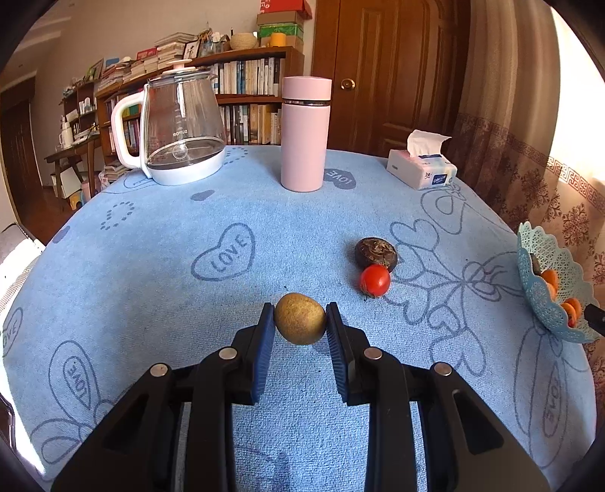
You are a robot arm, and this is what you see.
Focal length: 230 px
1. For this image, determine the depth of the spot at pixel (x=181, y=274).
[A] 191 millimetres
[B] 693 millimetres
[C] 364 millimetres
[A]
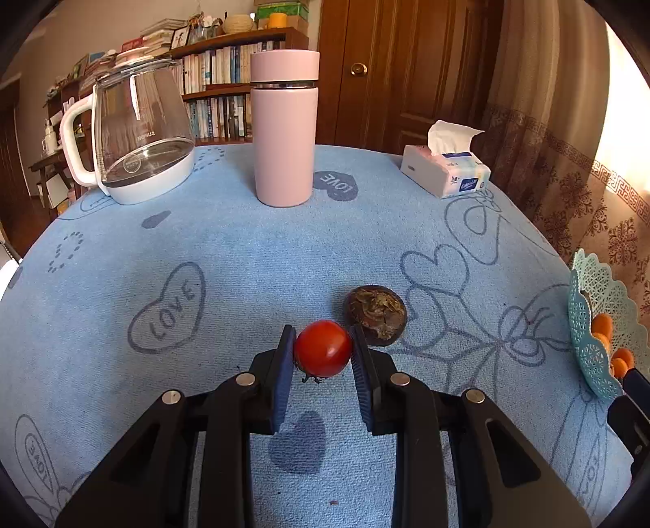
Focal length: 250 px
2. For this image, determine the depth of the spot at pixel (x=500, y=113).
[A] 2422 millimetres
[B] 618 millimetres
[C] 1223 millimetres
[B]
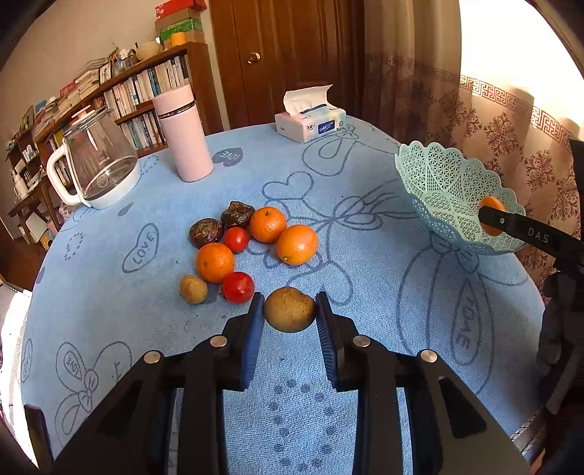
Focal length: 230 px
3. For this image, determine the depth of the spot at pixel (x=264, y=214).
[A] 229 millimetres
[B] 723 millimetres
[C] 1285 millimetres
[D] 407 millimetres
[A]
